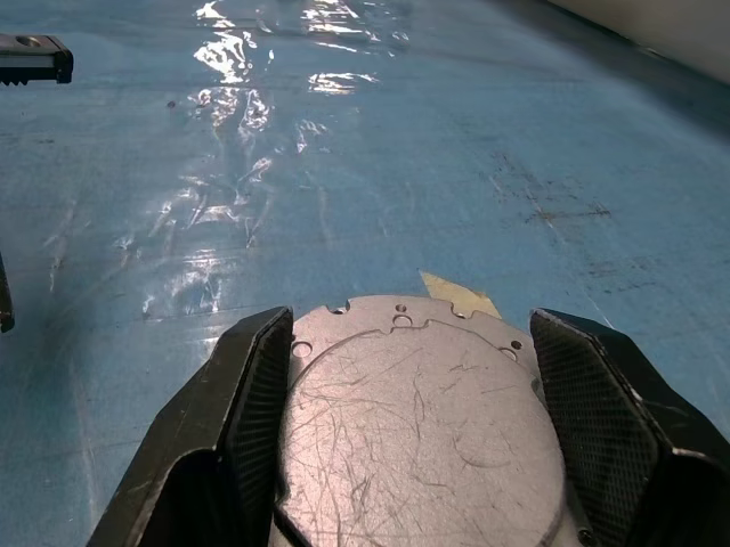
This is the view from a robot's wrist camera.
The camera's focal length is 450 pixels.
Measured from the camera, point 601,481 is 7.2 cm away.
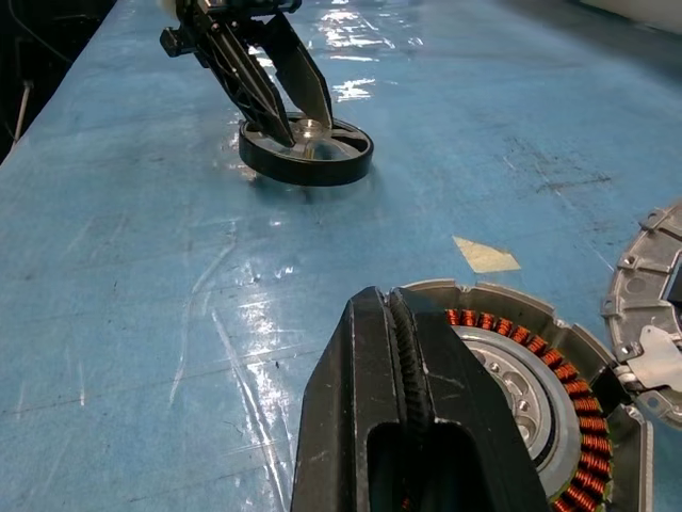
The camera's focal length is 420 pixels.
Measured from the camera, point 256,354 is 17.6 cm away.
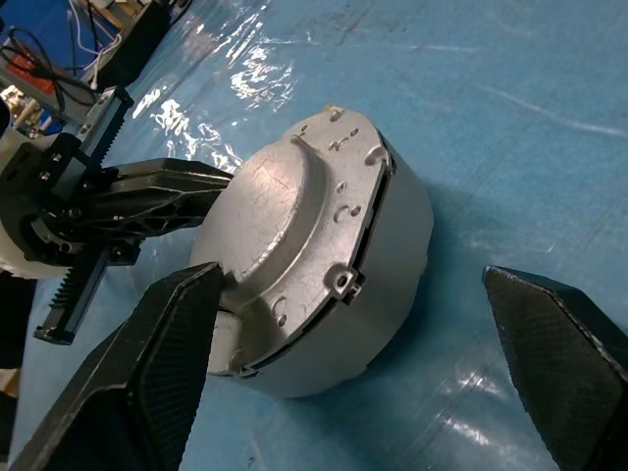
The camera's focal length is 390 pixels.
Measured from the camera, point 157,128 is 40.8 cm away.
